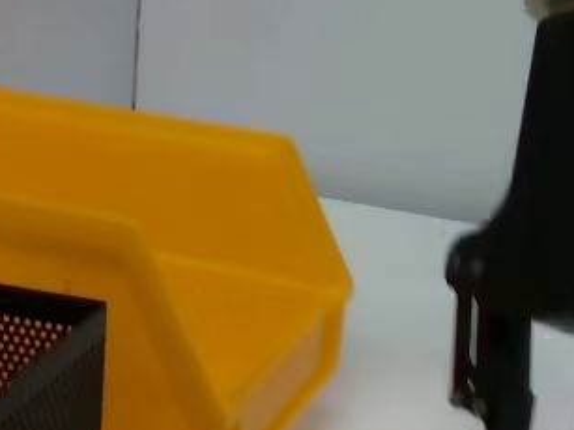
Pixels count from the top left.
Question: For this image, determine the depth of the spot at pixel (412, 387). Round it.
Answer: About 54 cm.

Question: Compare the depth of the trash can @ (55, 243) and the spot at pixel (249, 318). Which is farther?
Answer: The spot at pixel (249, 318).

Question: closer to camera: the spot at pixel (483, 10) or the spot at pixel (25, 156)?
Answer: The spot at pixel (25, 156).

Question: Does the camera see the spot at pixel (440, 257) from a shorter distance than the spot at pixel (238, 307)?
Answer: No.

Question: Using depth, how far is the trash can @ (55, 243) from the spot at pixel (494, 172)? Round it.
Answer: About 51 cm.

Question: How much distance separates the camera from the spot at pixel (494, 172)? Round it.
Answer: About 83 cm.

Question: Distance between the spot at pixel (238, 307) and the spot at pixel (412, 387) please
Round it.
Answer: About 10 cm.

